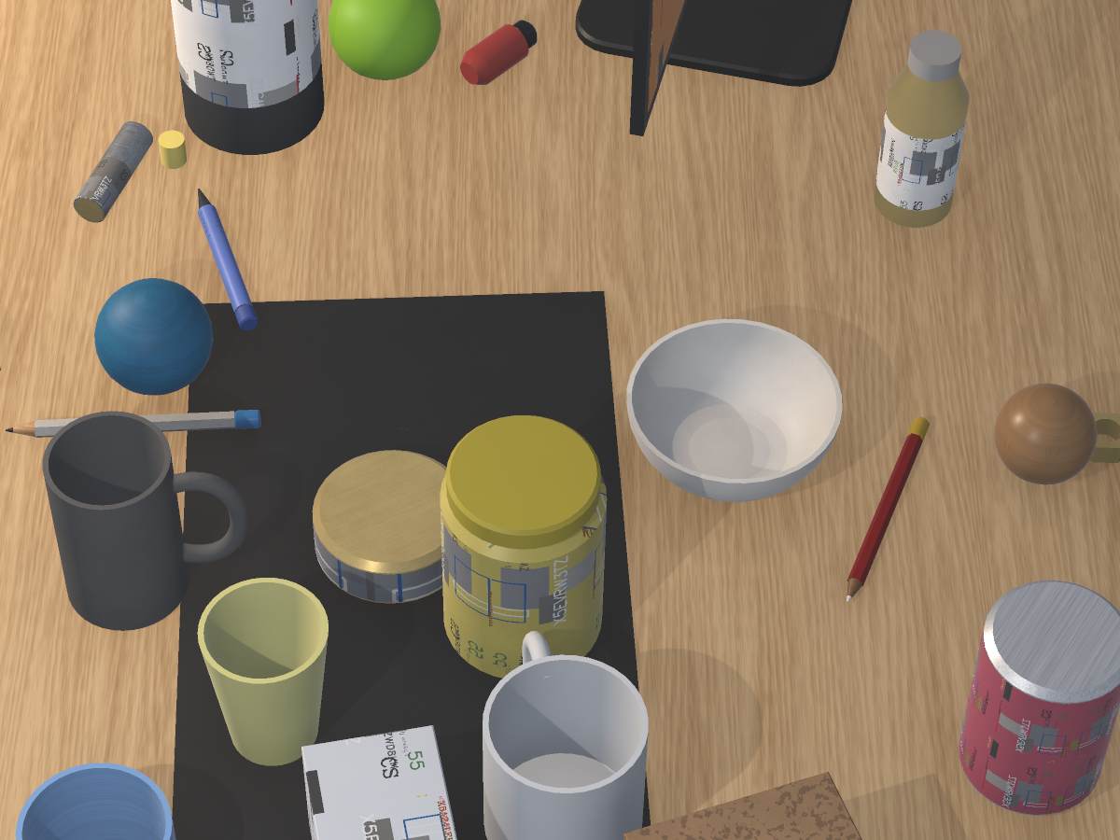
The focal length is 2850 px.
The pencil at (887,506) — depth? 158 cm from the camera.
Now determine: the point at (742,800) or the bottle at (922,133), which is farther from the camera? Farther: the bottle at (922,133)
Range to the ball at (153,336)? Depth: 158 cm.
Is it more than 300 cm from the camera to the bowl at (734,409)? no
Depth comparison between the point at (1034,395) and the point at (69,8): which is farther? It would be the point at (69,8).
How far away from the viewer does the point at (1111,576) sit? That's 156 cm.
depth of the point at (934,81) Roughly 165 cm from the viewpoint.
